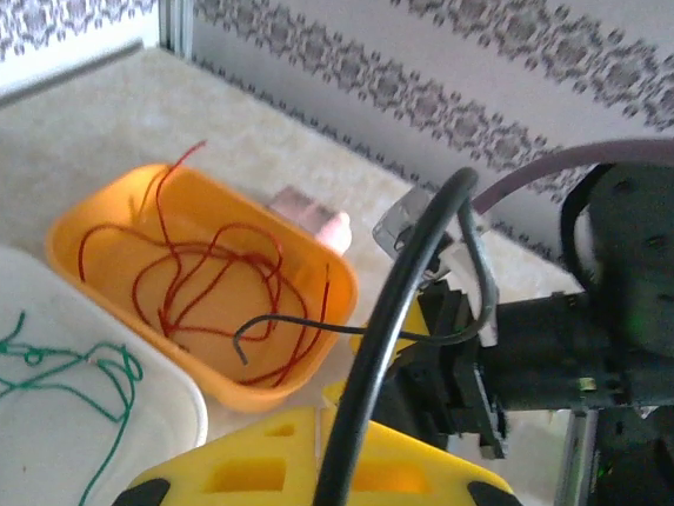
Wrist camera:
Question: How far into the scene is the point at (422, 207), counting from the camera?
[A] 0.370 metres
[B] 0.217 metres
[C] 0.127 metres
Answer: B

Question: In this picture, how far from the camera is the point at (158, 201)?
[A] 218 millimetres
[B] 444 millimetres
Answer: B

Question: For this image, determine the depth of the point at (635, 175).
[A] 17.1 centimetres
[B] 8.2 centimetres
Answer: A

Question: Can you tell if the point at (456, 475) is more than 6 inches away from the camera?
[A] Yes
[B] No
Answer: B

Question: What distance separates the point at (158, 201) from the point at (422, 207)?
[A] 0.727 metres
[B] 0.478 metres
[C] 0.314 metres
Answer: C

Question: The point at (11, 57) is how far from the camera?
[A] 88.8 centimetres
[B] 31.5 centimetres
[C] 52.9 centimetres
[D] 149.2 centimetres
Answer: C

